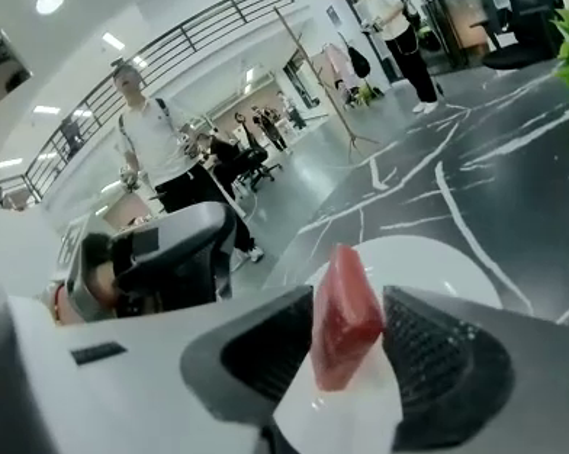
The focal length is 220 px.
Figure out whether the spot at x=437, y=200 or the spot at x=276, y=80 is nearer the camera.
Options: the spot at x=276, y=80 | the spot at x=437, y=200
the spot at x=437, y=200
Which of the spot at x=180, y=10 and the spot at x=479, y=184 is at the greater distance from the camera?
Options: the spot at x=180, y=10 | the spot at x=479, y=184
the spot at x=180, y=10
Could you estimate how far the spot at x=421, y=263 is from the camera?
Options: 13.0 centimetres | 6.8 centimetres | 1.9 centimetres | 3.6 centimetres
13.0 centimetres
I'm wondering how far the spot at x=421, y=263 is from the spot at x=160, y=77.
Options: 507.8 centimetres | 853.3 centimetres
507.8 centimetres
